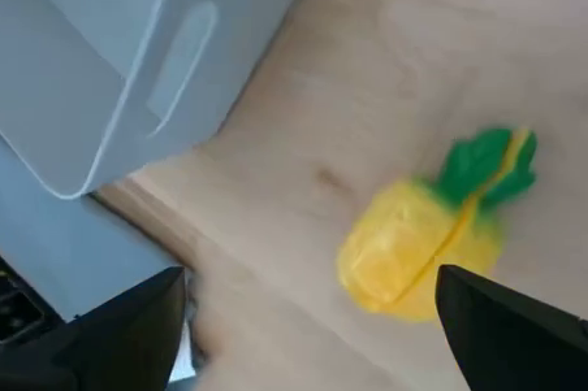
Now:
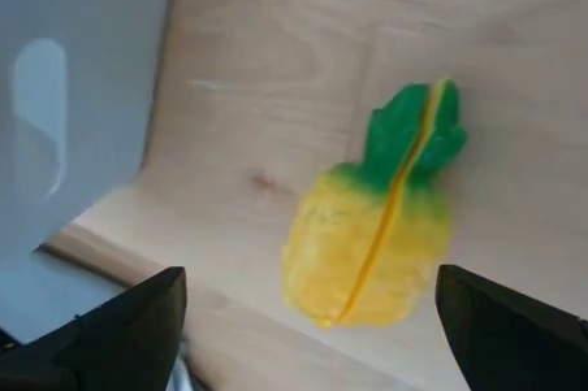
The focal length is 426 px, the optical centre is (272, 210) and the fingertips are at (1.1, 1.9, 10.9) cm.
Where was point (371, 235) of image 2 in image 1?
[440, 240]
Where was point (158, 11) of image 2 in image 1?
[286, 2]
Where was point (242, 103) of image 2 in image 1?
[332, 102]
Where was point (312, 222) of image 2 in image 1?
[389, 218]
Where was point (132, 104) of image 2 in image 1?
[233, 75]
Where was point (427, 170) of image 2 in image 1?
[490, 198]
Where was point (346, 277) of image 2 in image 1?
[409, 269]
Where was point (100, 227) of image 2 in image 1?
[152, 186]
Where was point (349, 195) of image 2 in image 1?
[428, 203]
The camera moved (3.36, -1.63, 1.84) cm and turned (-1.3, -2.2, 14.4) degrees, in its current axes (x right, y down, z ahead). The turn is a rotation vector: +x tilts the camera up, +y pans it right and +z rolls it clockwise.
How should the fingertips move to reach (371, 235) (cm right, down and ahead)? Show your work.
In image 1: (440, 240)
Lens distortion: small
Corrected for the turn = (440, 240) rotated by (1.3, 2.2, -14.4) degrees = (460, 185)
Disparity in x = 460 − 371 = 89 px
Pixels from centre = 460 − 272 = 188 px
Depth = (focal length × move right − pixels from centre × move ahead) / disparity = (426 × 3.36 − 188 × 1.84) / 89 = (1431.36 − 345.92) / 89 = 1085.44 / 89 = 12.2 cm
Right of the camera = (x − centre x) × depth / focal length = (371 − 272) × 12.2 / 426 = 2.8 cm
Down from the camera = (y − centre y) × depth / focal length = (235 − 210) × 12.2 / 426 = 0.7 cm
Offset = (right, down, depth) − fingertips = (2.8, 0.7, 12.2) − (1.1, 1.9, 10.9) = (1.7, -1.2, 1.3) cm
Is that point where the fingertips would close? no
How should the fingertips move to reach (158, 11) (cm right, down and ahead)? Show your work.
In image 1: (286, 2)
Lens distortion: small
Corrected for the turn = (286, 2) rotated by (1.3, 2.2, -14.4) degrees = (248, -9)
Disparity in x = 248 − 158 = 90 px
Pixels from centre = 248 − 272 = -24 px
Depth = (focal length × move right − pixels from centre × move ahead) / disparity = (426 × 3.36 − (-24) × 1.84) / 90 = (1431.36 − (-44.16)) / 90 = 1475.52 / 90 = 16.4 cm
Right of the camera = (x − centre x) × depth / focal length = (158 − 272) × 16.4 / 426 = -4.4 cm
Down from the camera = (y − centre y) × depth / focal length = (11 − 210) × 16.4 / 426 = -7.7 cm
Offset = (right, down, depth) − fingertips = (-4.4, -7.7, 16.4) − (1.1, 1.9, 10.9) = (-5.5, -9.6, 5.5) cm
Is that point where the fingertips would close? no
